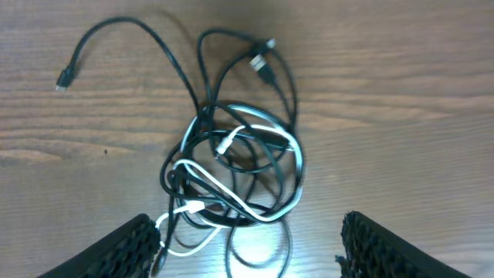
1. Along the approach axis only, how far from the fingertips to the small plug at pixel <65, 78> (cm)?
19.0cm.
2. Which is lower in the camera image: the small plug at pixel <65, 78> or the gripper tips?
The gripper tips.
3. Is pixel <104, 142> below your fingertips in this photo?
No.
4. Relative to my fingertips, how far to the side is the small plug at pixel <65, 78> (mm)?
Left: 192mm.
